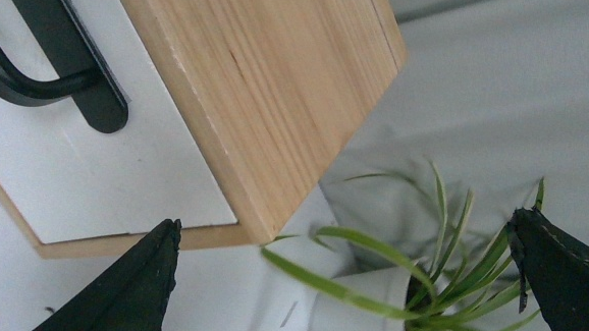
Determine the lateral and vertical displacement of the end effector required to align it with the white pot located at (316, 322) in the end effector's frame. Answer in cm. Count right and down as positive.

(1.6, 36.7)

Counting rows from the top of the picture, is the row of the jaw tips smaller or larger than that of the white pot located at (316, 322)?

smaller

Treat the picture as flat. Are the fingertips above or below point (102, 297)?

above

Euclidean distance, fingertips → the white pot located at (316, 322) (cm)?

43.2

